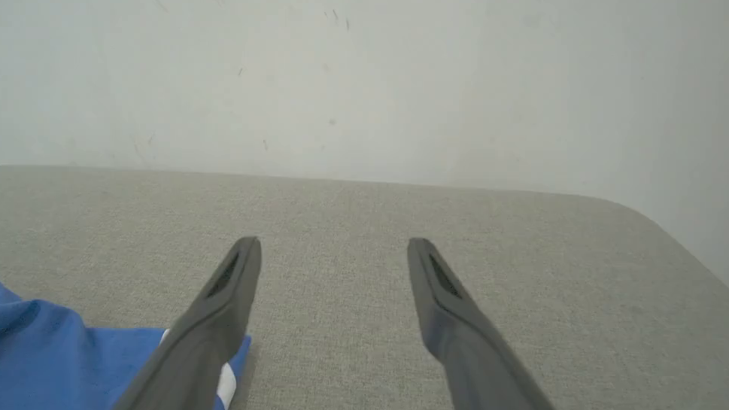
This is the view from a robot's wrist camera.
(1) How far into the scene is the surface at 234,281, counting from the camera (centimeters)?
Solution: 8.6 centimeters
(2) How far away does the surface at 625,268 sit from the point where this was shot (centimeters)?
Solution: 37.1 centimeters
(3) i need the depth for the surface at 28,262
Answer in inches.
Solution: 12.7 inches
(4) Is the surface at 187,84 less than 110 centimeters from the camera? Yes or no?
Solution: Yes
